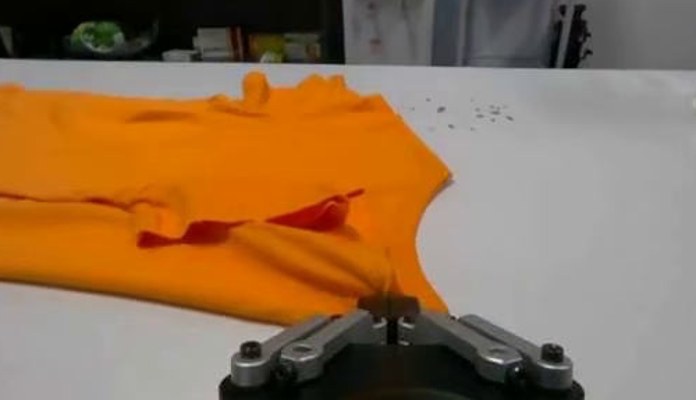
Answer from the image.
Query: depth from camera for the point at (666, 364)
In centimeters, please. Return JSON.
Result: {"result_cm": 20.5}
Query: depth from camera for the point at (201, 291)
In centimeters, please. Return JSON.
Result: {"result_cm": 25.1}
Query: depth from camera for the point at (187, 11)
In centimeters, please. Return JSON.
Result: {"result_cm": 195.0}
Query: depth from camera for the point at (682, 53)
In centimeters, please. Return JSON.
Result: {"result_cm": 166.0}
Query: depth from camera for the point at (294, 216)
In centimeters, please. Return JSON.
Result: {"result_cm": 29.3}
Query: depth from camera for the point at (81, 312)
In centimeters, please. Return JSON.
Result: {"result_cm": 25.3}
